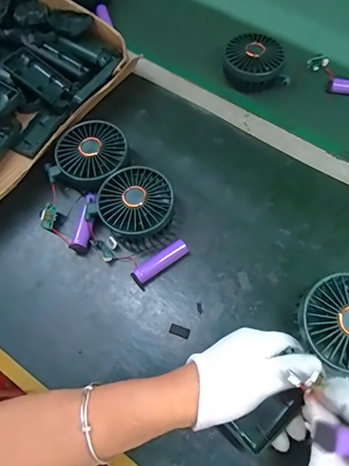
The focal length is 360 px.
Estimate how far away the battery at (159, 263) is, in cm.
41.9
